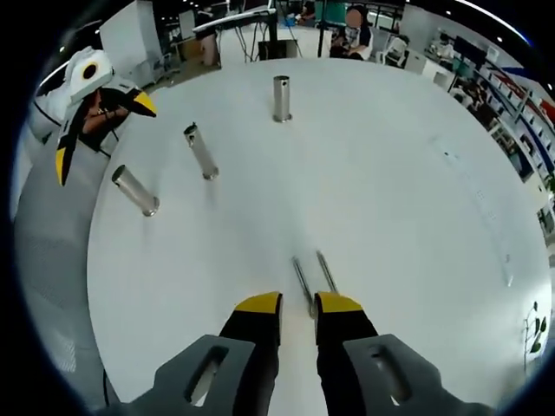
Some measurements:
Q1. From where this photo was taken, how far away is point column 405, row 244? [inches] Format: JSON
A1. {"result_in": 5.8}

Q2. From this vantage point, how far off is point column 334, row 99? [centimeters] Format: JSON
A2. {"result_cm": 26.9}

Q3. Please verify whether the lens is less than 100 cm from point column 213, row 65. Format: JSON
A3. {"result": false}

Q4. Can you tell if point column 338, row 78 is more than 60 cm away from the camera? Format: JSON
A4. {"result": false}

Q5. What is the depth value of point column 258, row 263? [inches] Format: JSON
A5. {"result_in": 5.5}

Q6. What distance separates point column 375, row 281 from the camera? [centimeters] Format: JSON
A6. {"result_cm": 13.2}

